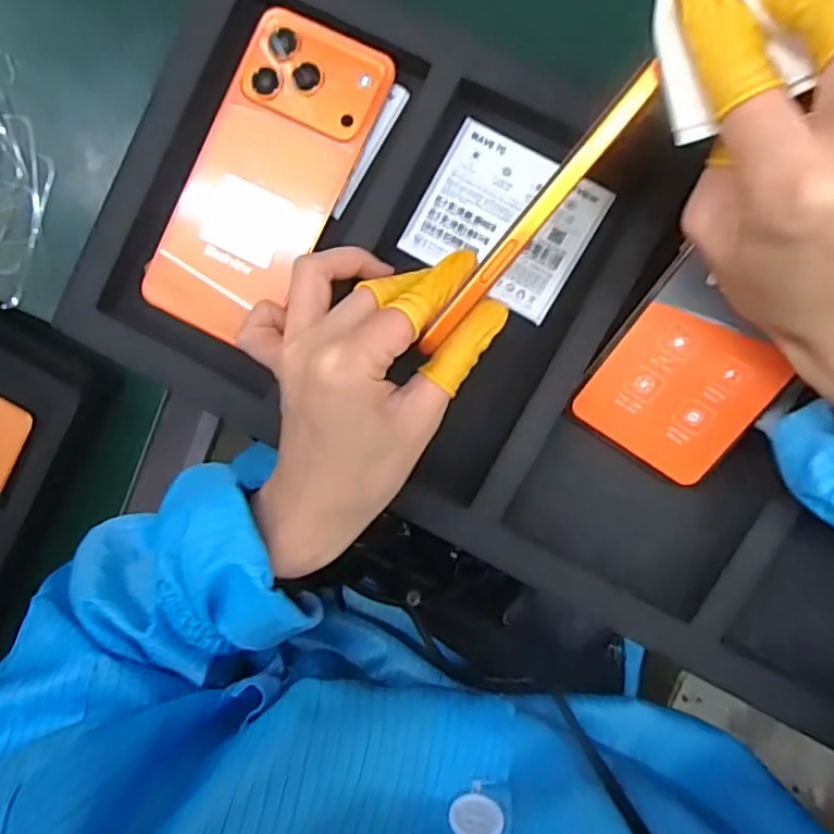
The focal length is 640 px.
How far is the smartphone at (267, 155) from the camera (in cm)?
33.3
